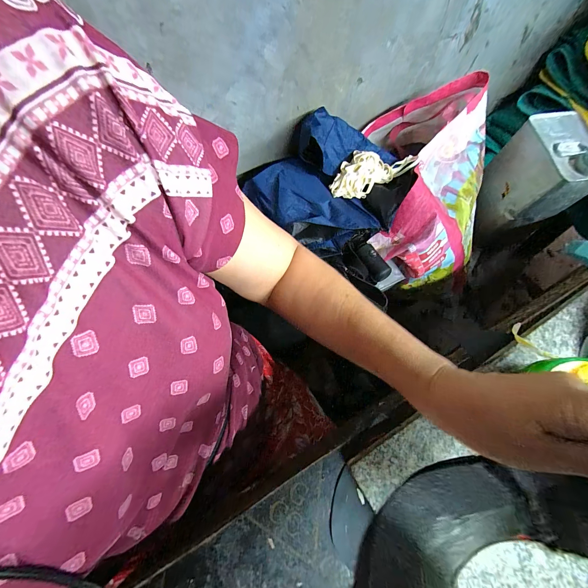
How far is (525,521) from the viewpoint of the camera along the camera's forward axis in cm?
18.5

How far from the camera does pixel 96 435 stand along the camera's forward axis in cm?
16.6

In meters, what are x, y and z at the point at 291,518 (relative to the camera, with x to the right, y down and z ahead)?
(-0.003, 0.219, 0.258)

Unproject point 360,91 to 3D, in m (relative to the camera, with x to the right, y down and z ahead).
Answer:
(0.119, -0.362, 0.473)

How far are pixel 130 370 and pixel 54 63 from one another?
0.16 metres

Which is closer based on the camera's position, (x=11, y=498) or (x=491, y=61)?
(x=11, y=498)

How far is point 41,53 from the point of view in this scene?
10.7cm

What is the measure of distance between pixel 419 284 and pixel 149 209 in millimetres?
470

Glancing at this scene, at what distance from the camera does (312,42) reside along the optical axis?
0.37m

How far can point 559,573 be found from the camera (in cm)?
23.1

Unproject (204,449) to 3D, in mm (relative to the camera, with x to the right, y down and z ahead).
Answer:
(-92, 160, 272)

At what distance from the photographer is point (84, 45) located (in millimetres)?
118

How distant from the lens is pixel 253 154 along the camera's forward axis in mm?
479

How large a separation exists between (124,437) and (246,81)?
45.2 centimetres

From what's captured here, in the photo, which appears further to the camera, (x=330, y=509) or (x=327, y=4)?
(x=327, y=4)

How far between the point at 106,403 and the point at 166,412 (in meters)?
0.06

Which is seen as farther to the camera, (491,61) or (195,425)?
(491,61)

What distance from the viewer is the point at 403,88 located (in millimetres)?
520

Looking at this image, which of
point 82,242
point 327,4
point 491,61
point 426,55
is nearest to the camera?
point 82,242

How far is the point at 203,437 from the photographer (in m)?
0.27

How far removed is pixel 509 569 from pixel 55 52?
1.525ft

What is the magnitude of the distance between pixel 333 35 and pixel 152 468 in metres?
0.57

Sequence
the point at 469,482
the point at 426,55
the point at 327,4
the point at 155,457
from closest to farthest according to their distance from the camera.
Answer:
the point at 469,482
the point at 155,457
the point at 327,4
the point at 426,55
